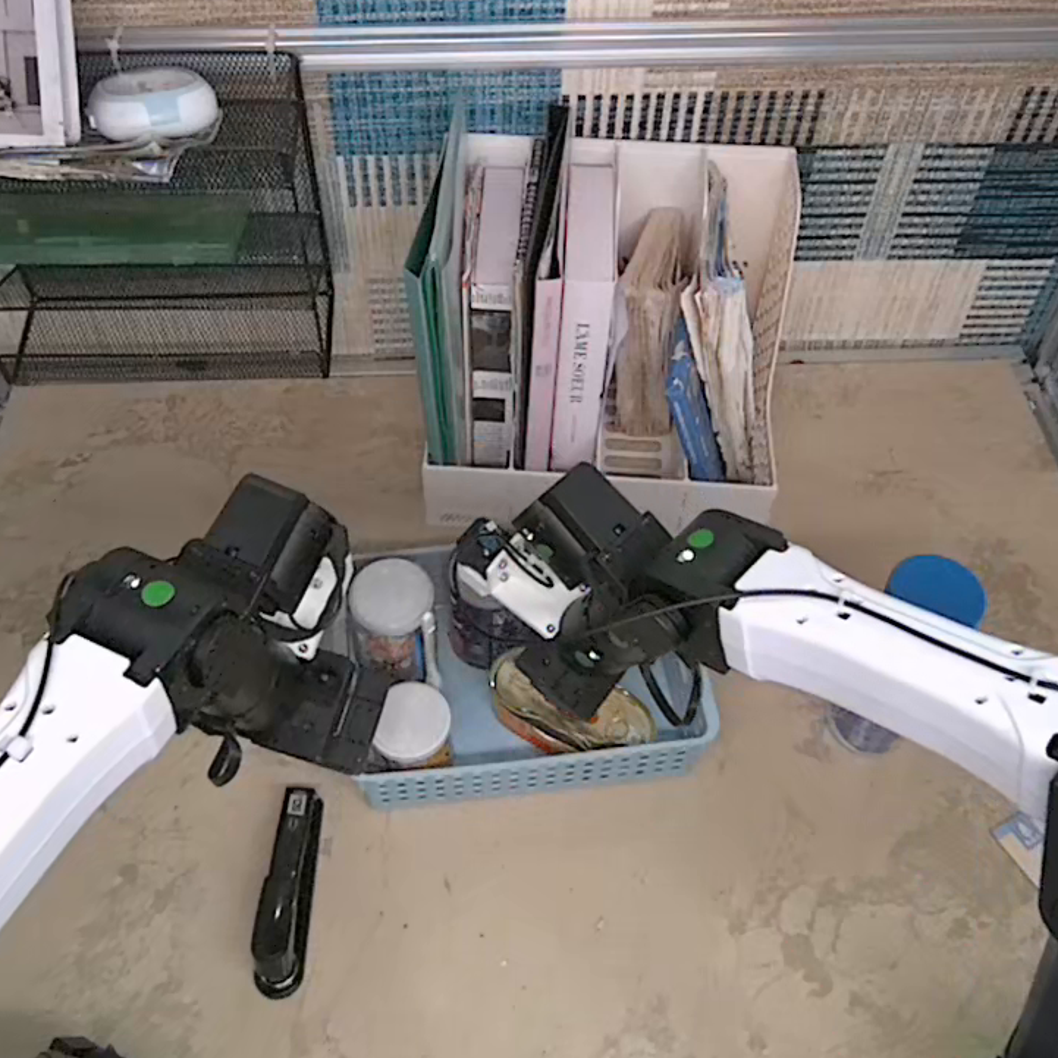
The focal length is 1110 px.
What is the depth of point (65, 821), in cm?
47.7
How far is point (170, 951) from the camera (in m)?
0.85
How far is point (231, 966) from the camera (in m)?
0.83
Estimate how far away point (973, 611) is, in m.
0.80
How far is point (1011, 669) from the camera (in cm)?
51.2
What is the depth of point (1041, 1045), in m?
0.61
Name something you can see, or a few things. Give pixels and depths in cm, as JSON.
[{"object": "green folder", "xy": [435, 270], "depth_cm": 86.6}, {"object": "green tray on shelf", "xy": [140, 229], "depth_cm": 104.1}, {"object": "black stapler", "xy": [283, 920], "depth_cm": 81.9}, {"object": "black wire shelf", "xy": [179, 229], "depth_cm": 104.8}, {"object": "pink book", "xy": [571, 427], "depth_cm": 105.4}, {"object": "white round device", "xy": [143, 104], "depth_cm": 87.1}]
